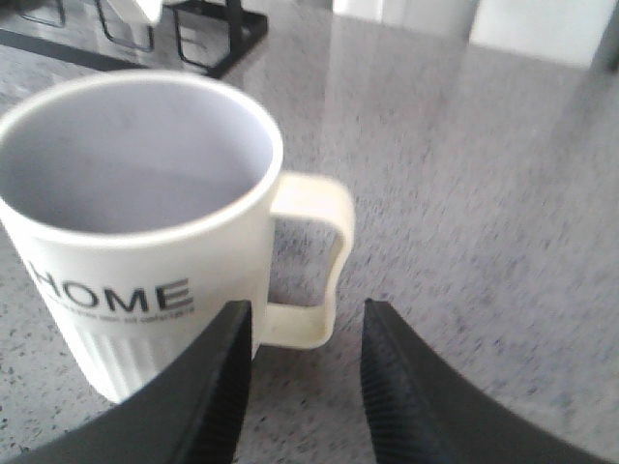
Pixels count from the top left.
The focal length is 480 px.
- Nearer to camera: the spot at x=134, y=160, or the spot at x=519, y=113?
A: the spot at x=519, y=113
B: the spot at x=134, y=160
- B
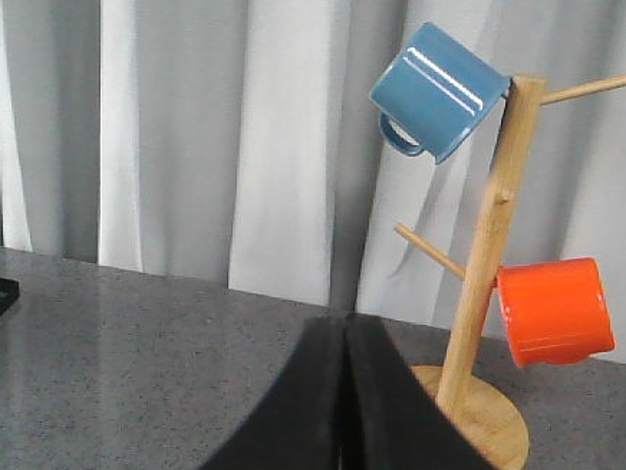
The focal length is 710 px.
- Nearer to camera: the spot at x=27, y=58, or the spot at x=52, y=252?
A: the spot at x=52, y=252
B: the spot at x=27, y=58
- B
